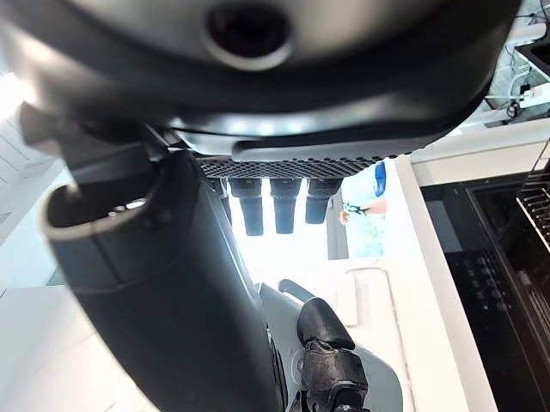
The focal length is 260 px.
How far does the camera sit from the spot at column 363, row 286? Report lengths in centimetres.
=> Roughly 86.6 cm from the viewpoint.
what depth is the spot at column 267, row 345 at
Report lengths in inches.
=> The depth is 3.4 in.
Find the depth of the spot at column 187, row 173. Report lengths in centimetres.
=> I'd say 5.9 cm.
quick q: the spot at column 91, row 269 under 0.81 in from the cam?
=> no
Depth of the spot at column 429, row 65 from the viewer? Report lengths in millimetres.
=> 45 mm or so.
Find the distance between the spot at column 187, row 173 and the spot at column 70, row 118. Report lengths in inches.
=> Straight line: 0.9 in.
